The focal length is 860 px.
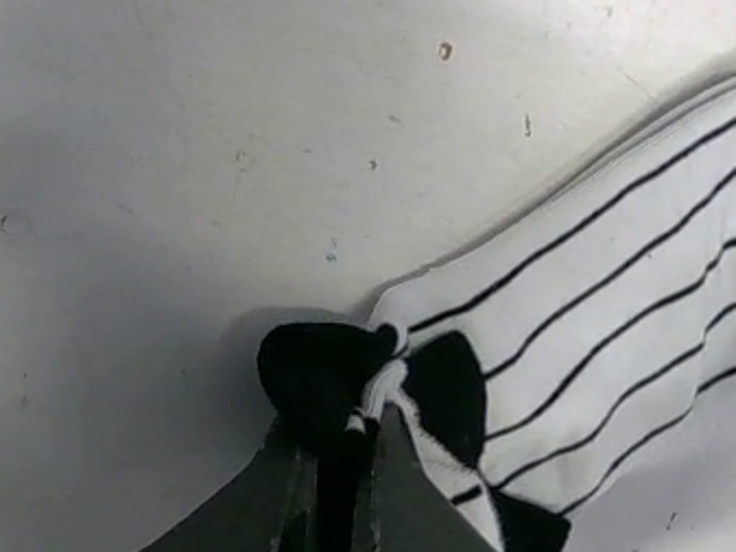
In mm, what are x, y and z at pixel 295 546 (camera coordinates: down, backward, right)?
(27, -85, -7)

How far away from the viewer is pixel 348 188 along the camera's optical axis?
0.476 ft

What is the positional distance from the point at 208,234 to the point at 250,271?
10 mm

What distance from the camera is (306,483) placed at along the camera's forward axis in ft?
0.336

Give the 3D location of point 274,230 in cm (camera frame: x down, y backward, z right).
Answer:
(-0.7, -13.9, -1.5)

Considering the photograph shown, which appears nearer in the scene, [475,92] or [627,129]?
[475,92]

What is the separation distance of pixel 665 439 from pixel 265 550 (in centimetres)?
17.5

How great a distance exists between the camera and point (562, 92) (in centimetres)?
16.6

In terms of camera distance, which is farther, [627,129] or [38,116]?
[627,129]

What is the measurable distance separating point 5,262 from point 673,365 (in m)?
0.154

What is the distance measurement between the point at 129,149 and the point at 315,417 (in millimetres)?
48

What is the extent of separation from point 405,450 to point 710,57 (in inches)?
4.87

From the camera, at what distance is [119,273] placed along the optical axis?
0.415ft

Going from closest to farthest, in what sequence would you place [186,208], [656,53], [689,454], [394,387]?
[186,208], [394,387], [656,53], [689,454]

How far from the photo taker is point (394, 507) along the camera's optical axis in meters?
0.094

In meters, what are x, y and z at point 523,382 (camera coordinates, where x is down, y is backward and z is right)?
(0.023, -0.179, 0.033)

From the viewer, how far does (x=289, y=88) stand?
0.436ft

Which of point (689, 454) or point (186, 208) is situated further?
point (689, 454)

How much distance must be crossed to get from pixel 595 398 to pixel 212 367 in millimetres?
94

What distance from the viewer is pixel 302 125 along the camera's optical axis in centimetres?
13.6

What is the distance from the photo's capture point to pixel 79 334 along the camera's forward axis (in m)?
0.126

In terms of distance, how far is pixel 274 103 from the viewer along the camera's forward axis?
132mm

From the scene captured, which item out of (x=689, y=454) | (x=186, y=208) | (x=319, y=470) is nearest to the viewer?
(x=319, y=470)
